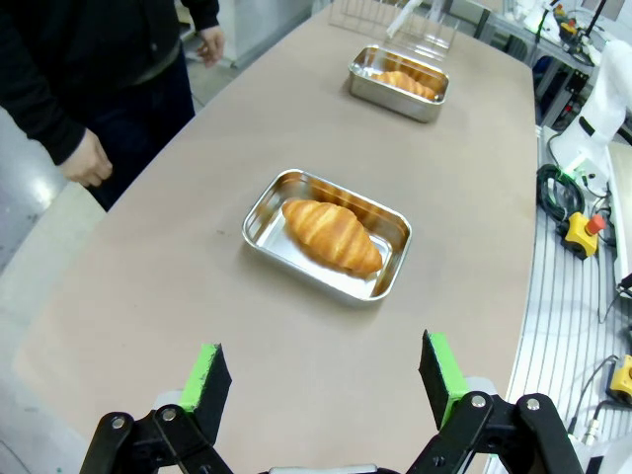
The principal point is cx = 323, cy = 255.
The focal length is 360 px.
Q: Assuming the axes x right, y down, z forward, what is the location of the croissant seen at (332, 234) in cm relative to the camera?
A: 1.1, -2.6, 43.5
